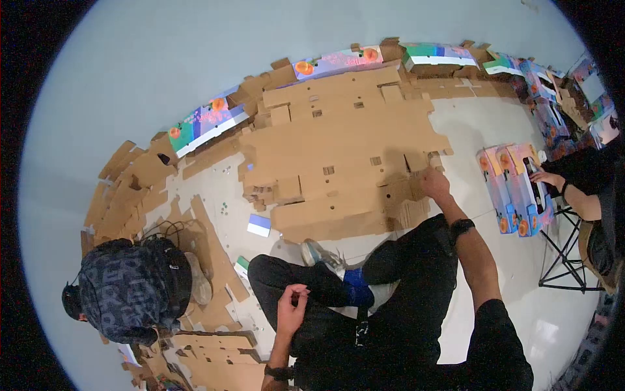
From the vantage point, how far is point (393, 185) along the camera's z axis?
2.219ft

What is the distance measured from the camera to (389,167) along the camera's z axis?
695 millimetres

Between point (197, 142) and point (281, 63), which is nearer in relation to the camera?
point (281, 63)

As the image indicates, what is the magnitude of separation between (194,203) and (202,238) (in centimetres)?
21.0

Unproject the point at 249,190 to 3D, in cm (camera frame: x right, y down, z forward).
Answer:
(-29.4, -6.7, 76.2)

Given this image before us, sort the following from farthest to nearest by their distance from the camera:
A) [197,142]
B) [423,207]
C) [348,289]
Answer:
[197,142] > [423,207] > [348,289]

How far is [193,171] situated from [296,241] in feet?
2.48

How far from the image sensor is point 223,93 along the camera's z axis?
2.399ft

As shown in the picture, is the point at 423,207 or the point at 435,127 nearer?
the point at 423,207

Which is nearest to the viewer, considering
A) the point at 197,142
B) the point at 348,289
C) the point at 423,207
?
the point at 348,289

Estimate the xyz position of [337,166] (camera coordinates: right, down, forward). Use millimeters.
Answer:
(51, -148, 721)

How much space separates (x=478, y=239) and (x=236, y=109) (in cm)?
103.3

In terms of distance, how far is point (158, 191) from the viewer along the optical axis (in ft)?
3.32

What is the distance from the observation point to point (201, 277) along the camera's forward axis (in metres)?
0.81

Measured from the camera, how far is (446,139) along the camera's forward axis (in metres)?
0.73

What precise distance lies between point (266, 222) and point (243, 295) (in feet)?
1.20

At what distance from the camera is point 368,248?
76.8 centimetres

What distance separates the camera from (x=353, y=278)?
2.239 ft

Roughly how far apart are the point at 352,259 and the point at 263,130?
0.65 meters

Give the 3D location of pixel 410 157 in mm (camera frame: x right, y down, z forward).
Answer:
(328, -188, 692)

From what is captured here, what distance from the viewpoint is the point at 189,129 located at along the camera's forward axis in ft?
2.57

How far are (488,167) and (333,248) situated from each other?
0.81 metres
